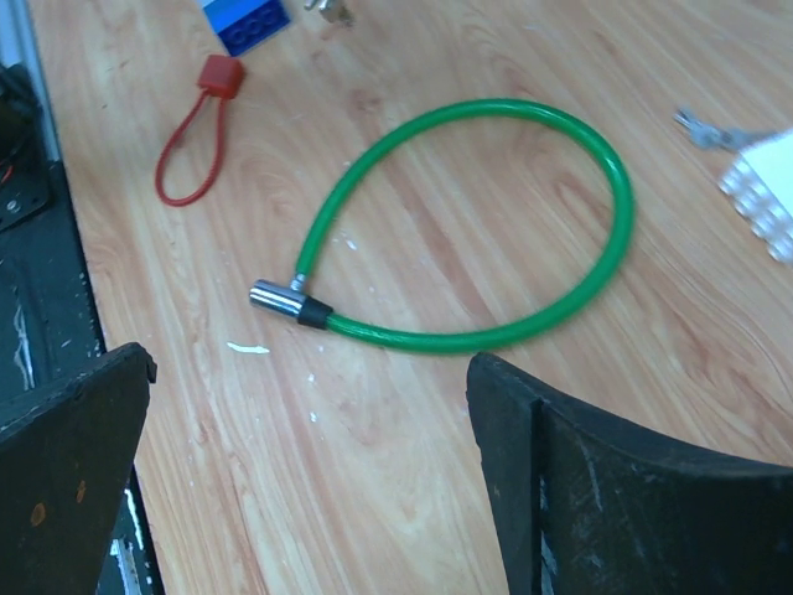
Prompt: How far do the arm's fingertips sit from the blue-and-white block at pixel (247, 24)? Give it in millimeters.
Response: 413 millimeters

